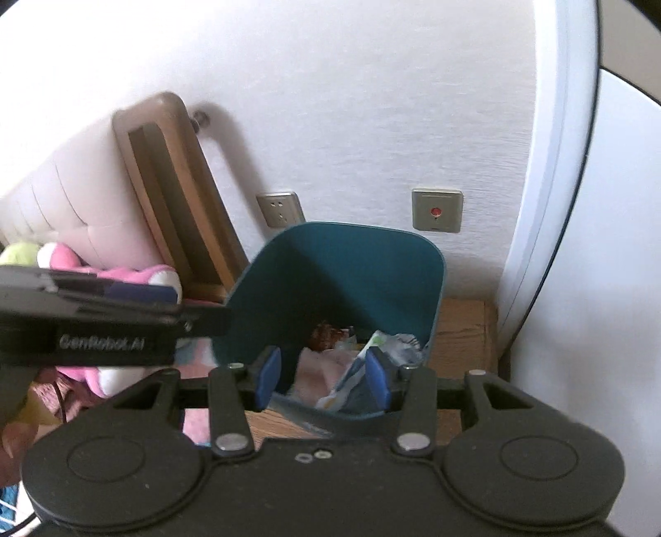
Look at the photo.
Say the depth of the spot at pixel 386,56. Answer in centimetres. About 31.5 centimetres.
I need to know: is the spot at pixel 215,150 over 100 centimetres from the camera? Nope.
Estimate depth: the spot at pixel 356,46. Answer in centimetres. About 31.3 centimetres.
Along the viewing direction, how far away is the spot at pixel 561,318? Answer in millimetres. About 342 millimetres.
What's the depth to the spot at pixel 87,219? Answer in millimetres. About 565 millimetres.
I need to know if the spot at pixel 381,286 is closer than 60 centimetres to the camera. Yep.
